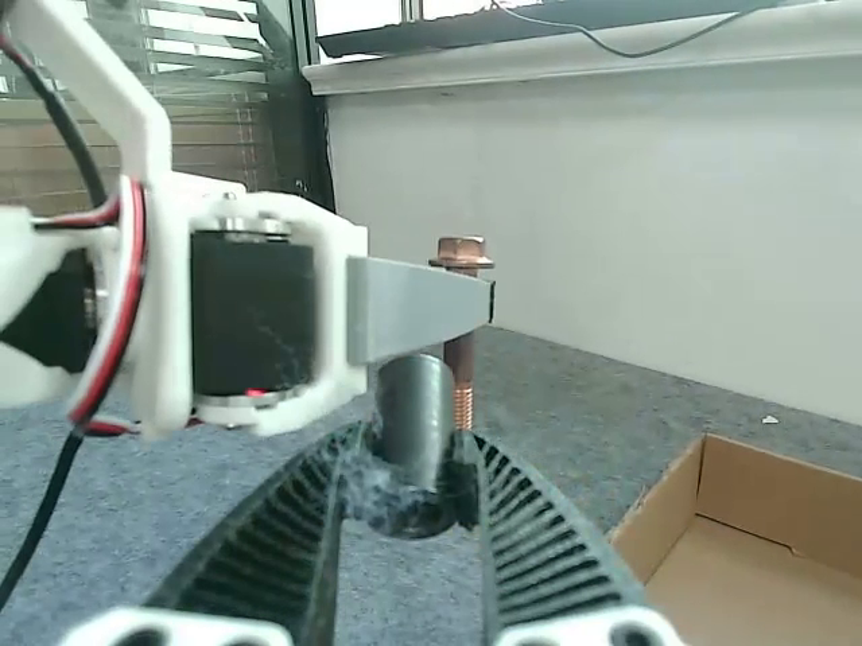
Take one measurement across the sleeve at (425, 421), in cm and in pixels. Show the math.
True size ≈ 1.4 cm
Edge pixels: (381, 421), (453, 421)
Apparent size = 453 − 381 = 72 px
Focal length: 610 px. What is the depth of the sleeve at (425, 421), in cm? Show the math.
Depth = focal length × true size / apparent size = 610 × 1.4 / 72 = 11.9 cm
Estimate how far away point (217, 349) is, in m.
0.11
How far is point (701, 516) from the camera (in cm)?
34.0
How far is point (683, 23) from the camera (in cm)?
41.3
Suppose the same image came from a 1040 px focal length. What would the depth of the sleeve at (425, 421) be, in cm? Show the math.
Depth = focal length × true size / apparent size = 1040 × 1.4 / 72 = 20.2 cm
